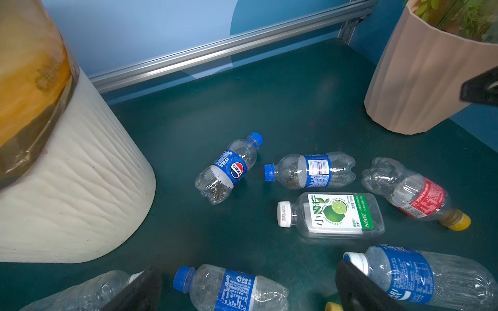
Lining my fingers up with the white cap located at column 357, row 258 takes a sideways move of fifteen centimetres right.
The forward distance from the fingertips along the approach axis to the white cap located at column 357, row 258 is ten centimetres.
